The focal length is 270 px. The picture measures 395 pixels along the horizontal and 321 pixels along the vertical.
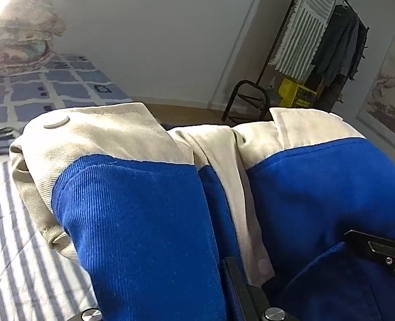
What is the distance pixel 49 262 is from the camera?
247mm

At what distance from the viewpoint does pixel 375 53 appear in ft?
8.192

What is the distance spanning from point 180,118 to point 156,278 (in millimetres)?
1698

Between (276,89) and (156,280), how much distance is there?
2.183 m

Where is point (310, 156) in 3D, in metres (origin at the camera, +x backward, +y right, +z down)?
(-0.174, 0.079, -0.005)

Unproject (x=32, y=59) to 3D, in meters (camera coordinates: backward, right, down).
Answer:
(-0.754, -0.561, -0.378)

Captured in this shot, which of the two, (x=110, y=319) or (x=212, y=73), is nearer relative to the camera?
(x=110, y=319)

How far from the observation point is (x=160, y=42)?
1.573 meters

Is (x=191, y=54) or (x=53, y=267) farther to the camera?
(x=191, y=54)

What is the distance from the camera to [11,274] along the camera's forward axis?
8.34 inches

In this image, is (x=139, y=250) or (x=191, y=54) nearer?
(x=139, y=250)

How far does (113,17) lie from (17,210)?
1.338 meters

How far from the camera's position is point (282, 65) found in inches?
70.50

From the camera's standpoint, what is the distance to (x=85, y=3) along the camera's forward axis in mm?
1132

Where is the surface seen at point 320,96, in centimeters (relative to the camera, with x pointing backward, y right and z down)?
(-225.0, 115.0, -63.1)

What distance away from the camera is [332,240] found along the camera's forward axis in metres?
0.159

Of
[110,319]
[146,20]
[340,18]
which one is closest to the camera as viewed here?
[110,319]

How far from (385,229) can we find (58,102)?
743 mm

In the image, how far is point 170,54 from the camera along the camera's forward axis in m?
1.668

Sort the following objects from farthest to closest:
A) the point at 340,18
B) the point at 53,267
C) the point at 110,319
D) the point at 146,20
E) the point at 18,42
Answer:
the point at 340,18, the point at 146,20, the point at 18,42, the point at 53,267, the point at 110,319

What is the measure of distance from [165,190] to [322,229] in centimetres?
11.9

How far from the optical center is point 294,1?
152.8 centimetres

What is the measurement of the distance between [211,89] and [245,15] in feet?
2.217
